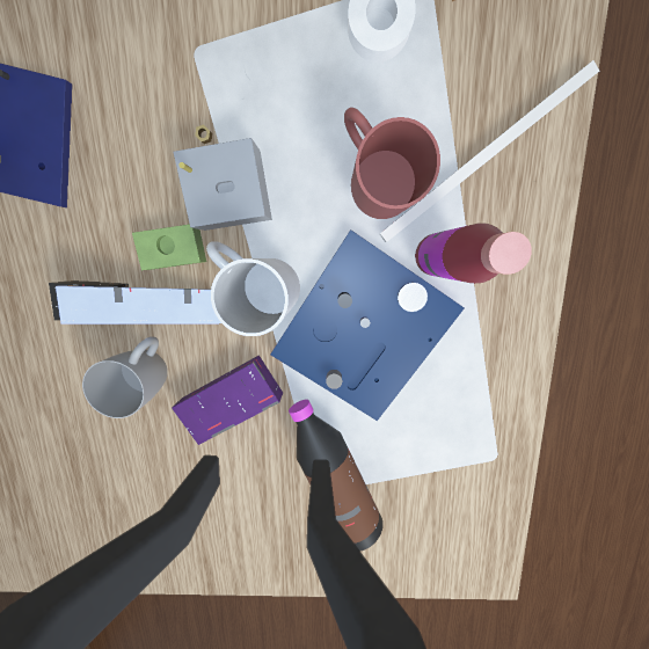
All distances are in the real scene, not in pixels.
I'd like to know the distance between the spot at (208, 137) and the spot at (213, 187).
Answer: approximately 0.07m
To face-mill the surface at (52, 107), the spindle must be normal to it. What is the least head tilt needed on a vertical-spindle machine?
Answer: approximately 0 deg
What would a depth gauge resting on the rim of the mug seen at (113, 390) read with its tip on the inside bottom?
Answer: approximately 0.06m
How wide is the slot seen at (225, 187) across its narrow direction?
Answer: approximately 0.01m
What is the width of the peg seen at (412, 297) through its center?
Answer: approximately 0.04m
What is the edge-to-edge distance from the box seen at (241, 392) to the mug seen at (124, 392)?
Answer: approximately 0.03m
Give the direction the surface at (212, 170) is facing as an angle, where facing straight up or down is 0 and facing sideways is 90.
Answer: approximately 0 deg
